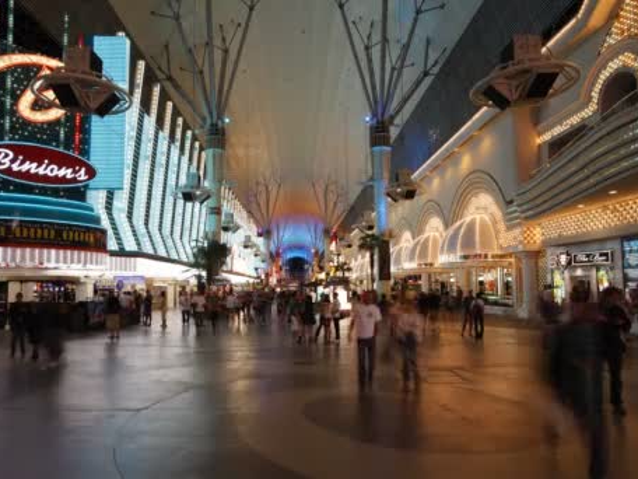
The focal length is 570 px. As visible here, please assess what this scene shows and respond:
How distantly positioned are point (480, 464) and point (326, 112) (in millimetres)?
50871

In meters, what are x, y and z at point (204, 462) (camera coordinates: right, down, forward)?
(-1.08, 2.12, 5.38)

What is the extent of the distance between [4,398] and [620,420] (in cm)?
848

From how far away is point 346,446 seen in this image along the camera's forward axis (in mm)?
6015

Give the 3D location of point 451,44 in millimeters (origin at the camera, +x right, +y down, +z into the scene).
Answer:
(8119, -12045, 35969)

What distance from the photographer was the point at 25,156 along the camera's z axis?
21.8 metres

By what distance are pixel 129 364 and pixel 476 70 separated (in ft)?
85.5

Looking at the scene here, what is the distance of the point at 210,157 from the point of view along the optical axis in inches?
1421

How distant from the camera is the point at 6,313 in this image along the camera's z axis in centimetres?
2197

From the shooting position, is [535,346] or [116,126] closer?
[535,346]

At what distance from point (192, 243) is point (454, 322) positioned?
115 ft

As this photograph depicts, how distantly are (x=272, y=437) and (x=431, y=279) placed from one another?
43.4m

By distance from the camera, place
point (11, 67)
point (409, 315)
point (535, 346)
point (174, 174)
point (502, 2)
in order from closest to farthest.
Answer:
point (409, 315) < point (535, 346) < point (11, 67) < point (502, 2) < point (174, 174)

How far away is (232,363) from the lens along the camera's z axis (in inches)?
489

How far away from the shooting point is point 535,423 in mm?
7063

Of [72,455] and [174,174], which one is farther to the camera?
[174,174]

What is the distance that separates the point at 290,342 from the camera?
17.3 meters

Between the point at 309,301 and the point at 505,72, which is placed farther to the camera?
the point at 309,301

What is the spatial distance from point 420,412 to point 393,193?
2169 centimetres

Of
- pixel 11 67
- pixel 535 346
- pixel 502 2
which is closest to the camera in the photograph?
pixel 535 346

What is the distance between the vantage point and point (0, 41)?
900 inches

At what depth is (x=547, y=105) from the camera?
26.1 metres

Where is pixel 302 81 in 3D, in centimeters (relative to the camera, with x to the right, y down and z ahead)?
(-135, -1295, 4717)
